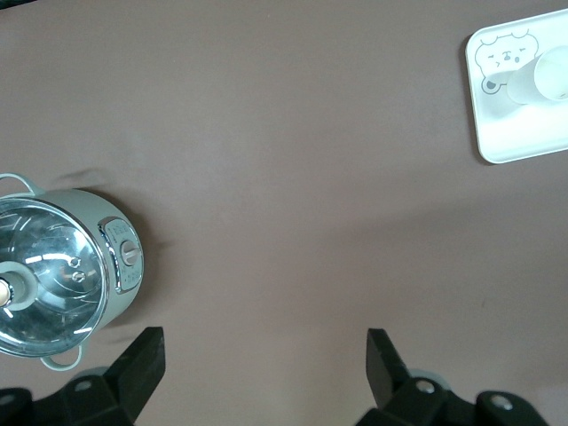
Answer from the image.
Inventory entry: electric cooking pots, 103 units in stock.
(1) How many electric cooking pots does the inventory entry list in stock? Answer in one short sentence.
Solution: The entry lists 103 units in stock.
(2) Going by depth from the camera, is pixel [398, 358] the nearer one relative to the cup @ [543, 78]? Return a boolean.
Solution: True
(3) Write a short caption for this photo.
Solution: A robot gripper hovers over a plain surface with an electric pot on one side and a white tray on the other.
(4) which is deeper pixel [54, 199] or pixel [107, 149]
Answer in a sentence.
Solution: Pixel [107, 149] is farther.
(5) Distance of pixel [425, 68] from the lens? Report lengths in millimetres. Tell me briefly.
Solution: 571 millimetres, roughly.
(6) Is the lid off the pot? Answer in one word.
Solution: No
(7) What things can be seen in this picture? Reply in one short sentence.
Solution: There is an electric pot with a clear lid, a white tray with a cartoon animal drawing, a white cup on the tray, and two black gripper fingers.
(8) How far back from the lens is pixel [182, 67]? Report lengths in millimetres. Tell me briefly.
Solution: Depth: 580 millimetres.
